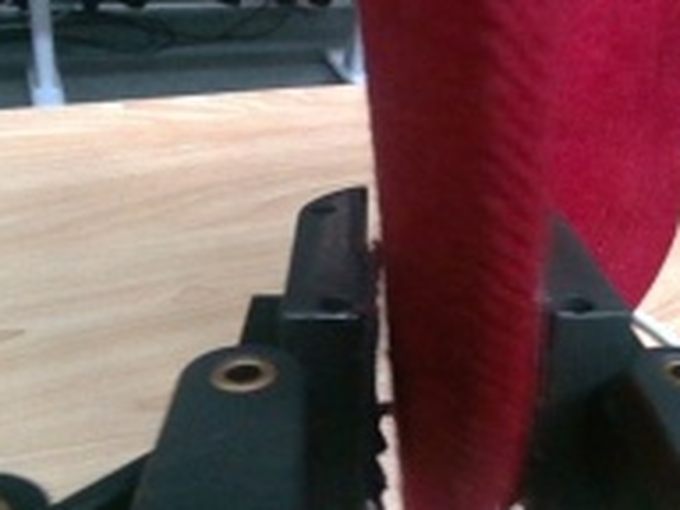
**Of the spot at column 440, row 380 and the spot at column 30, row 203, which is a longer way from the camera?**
spot at column 30, row 203

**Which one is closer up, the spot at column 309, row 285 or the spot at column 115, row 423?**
spot at column 309, row 285

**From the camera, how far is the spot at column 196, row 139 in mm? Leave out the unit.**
457

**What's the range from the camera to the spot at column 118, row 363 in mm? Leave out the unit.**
310

